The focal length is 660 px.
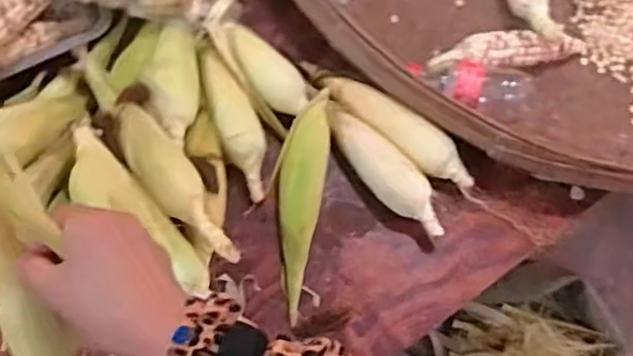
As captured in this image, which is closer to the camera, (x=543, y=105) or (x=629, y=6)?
(x=543, y=105)

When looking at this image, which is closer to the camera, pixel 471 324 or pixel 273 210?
pixel 273 210

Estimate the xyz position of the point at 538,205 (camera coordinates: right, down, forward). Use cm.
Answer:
(28.1, 3.5, 83.2)

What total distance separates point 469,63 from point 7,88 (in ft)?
1.846

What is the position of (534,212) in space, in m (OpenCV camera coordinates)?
(0.276, 0.044, 0.831)

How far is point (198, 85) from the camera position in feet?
2.669

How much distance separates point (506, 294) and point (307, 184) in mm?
644

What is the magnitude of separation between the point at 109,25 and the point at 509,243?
1.902 ft

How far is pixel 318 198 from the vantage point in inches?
31.05

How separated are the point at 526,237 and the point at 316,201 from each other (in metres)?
0.269

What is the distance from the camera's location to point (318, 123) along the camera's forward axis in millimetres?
796

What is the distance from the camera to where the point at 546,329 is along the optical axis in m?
1.211

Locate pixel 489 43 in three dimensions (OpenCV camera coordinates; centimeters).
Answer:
(22.4, -17.5, 85.6)

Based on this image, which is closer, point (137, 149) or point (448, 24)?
point (137, 149)

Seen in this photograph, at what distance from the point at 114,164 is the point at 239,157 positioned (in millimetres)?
162

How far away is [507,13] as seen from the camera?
0.931 metres

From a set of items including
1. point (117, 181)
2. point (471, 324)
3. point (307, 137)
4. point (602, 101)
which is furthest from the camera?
point (471, 324)

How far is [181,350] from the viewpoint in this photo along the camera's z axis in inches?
13.67

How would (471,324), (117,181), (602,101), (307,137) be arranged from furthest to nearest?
(471,324)
(602,101)
(307,137)
(117,181)

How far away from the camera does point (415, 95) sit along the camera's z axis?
0.803 metres

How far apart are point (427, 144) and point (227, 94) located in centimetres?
25.6

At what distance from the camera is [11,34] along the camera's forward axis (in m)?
0.809

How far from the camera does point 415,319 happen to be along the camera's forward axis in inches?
30.56
